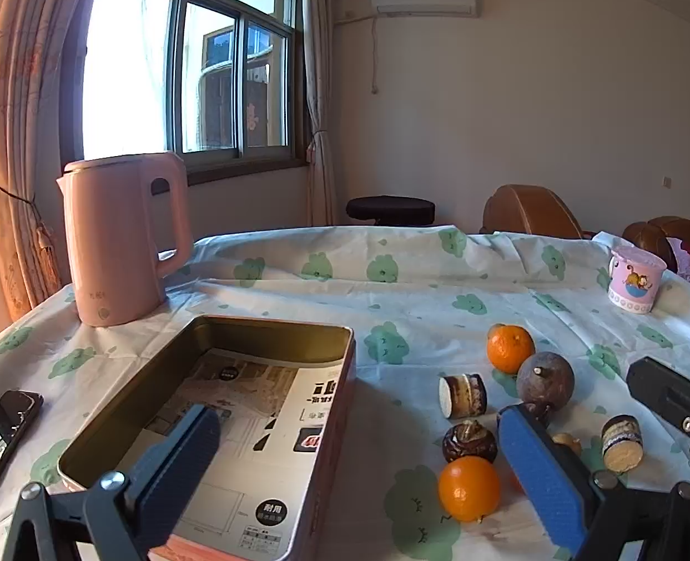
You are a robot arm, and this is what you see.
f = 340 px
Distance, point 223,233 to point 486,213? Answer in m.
About 1.601 metres.
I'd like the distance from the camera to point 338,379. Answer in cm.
It's 20.9 centimetres away.
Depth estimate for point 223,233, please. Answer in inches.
Around 65.2 inches.
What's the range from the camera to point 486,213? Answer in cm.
205.7 centimetres.
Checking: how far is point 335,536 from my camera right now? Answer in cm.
14.5 centimetres, roughly.
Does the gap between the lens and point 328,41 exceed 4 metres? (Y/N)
N.
